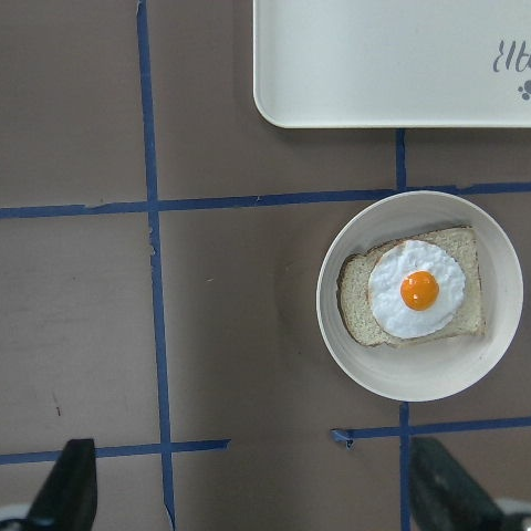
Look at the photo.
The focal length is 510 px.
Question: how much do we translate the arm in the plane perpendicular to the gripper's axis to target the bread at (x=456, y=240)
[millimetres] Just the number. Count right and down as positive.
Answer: 219, -46

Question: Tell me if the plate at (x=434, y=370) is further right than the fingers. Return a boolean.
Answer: True

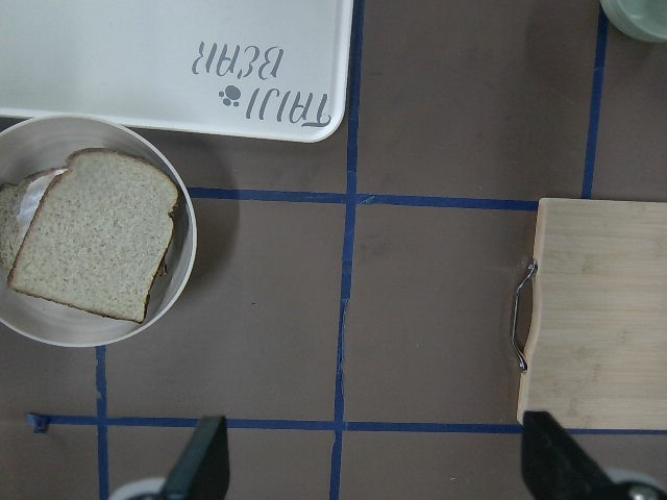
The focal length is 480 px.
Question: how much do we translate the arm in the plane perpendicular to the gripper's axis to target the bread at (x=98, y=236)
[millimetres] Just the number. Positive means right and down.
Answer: -216, -40

